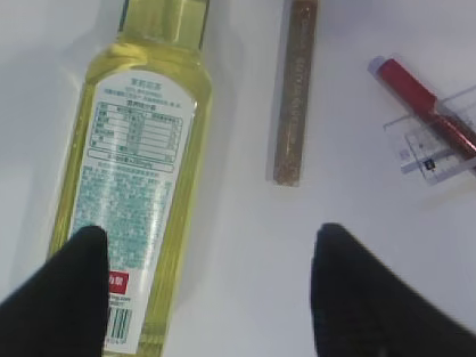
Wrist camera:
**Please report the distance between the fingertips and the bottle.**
Around 0.123 meters

